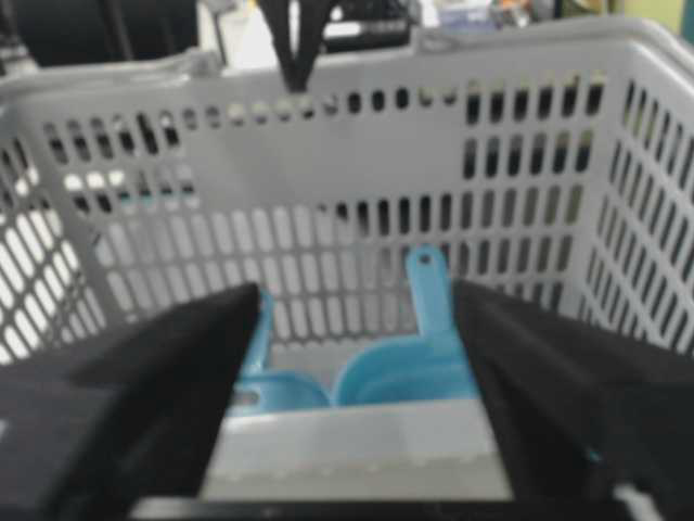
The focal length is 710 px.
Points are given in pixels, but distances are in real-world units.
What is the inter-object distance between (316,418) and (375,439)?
0.065 feet

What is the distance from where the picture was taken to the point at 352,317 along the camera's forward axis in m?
0.50

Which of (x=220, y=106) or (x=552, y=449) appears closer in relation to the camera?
(x=552, y=449)

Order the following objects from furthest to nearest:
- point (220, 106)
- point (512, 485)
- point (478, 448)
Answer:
1. point (220, 106)
2. point (478, 448)
3. point (512, 485)

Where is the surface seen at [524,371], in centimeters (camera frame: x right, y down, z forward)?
(2.8, 1.6, 11.1)

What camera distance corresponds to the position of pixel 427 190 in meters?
0.45

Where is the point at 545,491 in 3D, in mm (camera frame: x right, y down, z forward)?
(33, 36, 114)

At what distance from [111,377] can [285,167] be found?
0.36 m

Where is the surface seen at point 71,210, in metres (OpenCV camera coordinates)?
(-0.175, -0.039, 0.453)

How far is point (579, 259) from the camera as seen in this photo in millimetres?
474

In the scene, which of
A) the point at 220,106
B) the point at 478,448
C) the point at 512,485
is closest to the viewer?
the point at 512,485

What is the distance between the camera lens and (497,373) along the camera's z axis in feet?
0.43

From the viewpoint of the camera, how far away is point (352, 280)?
0.49 meters

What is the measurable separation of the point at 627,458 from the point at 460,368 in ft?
1.05

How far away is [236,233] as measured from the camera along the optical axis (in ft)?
1.64

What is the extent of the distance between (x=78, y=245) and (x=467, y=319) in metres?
0.38

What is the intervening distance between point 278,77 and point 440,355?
0.18 meters

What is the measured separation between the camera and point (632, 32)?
0.40 meters

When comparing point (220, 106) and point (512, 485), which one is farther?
point (220, 106)

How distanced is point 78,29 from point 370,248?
1.09m

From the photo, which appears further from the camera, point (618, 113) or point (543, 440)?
point (618, 113)

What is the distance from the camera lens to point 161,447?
0.398ft

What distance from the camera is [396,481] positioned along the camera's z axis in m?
0.24
